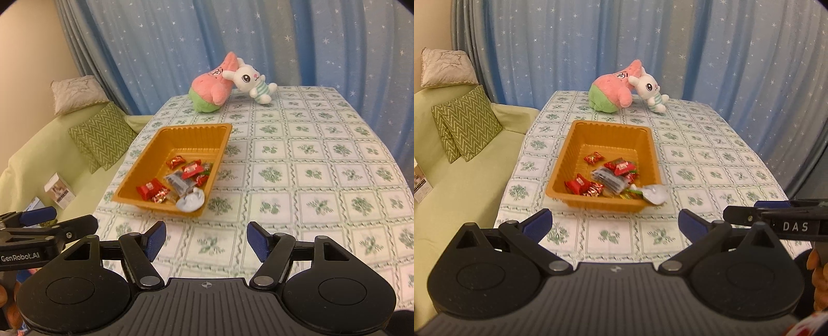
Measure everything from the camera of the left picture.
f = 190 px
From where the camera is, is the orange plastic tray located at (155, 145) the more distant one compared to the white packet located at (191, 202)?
yes
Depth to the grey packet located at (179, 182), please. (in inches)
16.9 inches
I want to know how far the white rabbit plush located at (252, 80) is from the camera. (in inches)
23.2 inches
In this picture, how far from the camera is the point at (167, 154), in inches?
21.7 inches
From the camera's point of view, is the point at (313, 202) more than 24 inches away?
no
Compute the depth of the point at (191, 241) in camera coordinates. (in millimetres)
347 millimetres
